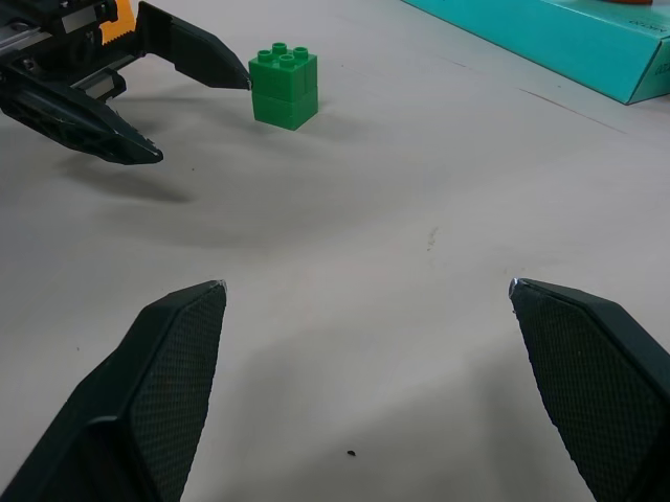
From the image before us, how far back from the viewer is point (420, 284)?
6.30 inches

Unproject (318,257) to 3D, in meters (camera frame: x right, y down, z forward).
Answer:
(-0.004, 0.003, 0.171)

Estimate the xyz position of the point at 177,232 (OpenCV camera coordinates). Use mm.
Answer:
(-67, -8, 181)

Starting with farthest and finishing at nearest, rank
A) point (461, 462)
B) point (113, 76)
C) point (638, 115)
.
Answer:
point (638, 115) > point (113, 76) > point (461, 462)

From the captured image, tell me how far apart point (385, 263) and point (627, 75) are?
0.254 meters

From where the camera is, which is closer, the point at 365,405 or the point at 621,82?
the point at 365,405

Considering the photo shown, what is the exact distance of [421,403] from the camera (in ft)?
0.411

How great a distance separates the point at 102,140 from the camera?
17.2 cm

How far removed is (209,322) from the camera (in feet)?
0.295

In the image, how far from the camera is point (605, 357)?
68 millimetres

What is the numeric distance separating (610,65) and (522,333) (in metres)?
0.293

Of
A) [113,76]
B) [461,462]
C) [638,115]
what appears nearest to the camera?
[461,462]

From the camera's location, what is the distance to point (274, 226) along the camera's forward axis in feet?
0.609

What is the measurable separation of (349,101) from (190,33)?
106mm

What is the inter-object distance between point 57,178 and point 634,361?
239 millimetres

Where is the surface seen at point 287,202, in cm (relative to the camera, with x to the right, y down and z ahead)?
(-2.0, -2.3, 19.9)

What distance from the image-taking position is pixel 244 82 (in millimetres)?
223

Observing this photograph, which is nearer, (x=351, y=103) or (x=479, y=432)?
(x=479, y=432)

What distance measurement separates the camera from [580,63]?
31.0 cm

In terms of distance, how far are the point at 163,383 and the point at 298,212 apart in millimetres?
134

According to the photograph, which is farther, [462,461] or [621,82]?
[621,82]

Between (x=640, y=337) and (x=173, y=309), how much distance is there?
8.0cm

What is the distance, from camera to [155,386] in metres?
0.063
